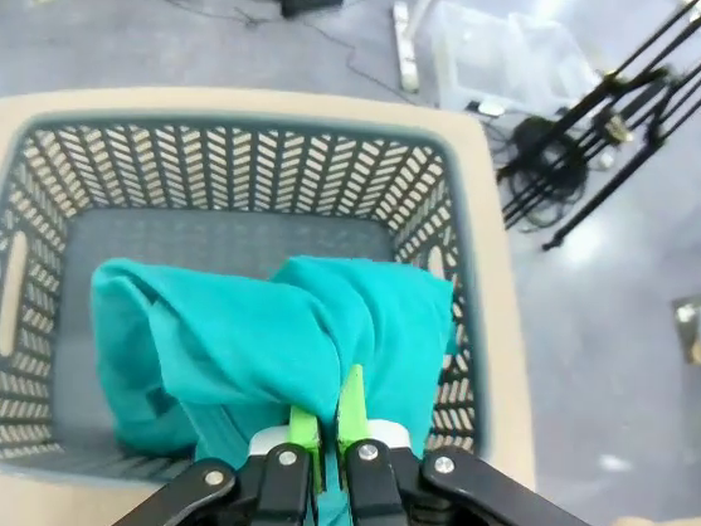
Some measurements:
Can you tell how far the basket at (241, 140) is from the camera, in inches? About 11.6in.
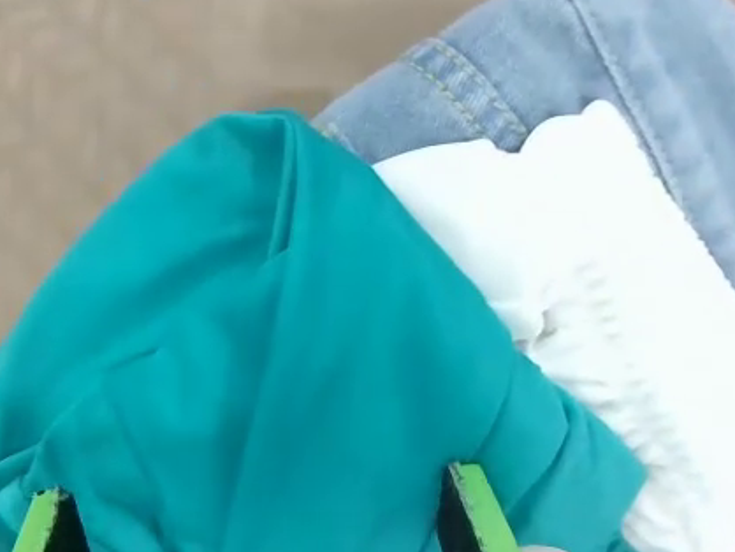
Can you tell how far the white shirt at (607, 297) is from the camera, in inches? About 5.8in.
